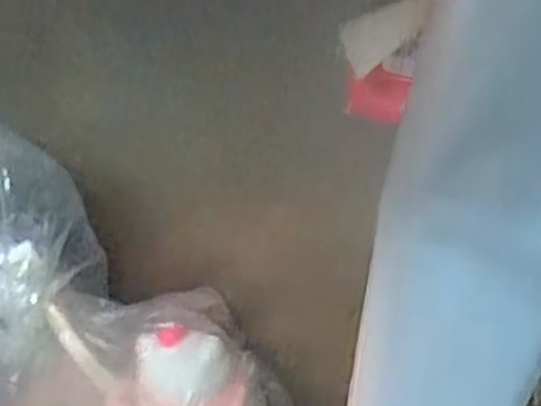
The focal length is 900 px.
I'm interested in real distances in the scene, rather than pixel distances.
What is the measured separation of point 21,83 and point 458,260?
0.393 metres

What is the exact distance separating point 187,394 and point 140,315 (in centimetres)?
5.9

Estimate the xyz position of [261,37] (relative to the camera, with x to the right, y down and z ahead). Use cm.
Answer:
(-0.4, -8.6, 46.9)

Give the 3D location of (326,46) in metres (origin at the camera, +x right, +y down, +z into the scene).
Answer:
(0.028, -0.077, 0.443)

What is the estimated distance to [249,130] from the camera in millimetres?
569

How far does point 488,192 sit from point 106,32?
1.031 feet

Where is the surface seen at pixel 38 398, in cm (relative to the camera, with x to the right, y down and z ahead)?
(-14.4, 12.3, 59.7)

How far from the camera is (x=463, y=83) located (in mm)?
292

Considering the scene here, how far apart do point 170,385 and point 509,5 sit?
1.284ft

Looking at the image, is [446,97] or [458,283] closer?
[446,97]

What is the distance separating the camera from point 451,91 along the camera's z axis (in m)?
0.294

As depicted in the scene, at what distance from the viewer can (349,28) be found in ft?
1.362

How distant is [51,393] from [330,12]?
321 millimetres

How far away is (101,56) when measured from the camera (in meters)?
0.574

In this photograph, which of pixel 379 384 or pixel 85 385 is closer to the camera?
pixel 379 384

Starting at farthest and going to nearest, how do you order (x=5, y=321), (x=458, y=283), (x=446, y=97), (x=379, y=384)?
(x=5, y=321) → (x=379, y=384) → (x=458, y=283) → (x=446, y=97)

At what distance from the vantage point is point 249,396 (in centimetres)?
59.8

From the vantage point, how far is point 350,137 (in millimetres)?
530

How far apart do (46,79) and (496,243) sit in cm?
38.6

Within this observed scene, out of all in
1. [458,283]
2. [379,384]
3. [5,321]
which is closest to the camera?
[458,283]

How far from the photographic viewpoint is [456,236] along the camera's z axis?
32.5cm

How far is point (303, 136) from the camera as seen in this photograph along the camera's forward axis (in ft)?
1.783

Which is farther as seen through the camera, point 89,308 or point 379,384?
point 89,308
